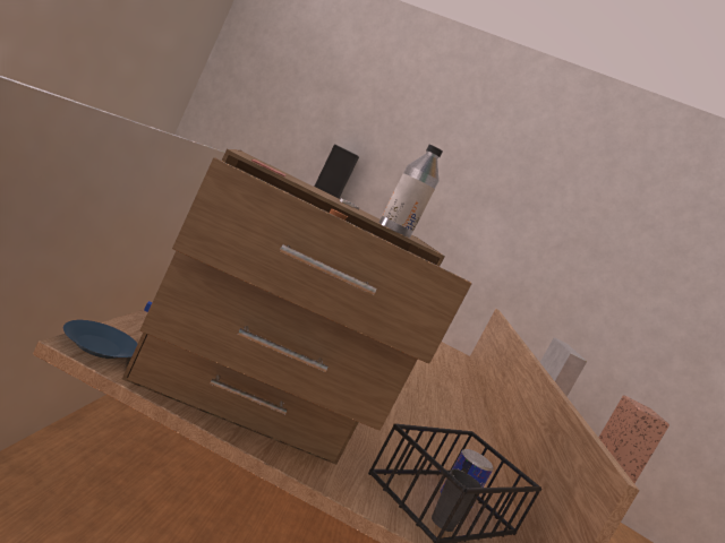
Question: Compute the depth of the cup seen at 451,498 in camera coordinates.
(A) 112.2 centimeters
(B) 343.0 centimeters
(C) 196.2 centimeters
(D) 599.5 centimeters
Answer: (A)

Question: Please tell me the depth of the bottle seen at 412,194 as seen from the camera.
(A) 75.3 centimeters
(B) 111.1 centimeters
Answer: (B)

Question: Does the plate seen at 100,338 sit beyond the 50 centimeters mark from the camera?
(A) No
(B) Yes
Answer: (B)

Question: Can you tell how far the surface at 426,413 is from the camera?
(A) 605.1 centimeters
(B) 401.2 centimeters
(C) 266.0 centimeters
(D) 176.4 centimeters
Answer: (D)

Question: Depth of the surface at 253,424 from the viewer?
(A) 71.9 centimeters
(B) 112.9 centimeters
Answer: (B)

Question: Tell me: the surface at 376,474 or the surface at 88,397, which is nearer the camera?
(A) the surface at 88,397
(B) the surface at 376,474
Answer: (B)

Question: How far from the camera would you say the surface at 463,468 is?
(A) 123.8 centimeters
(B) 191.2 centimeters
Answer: (A)

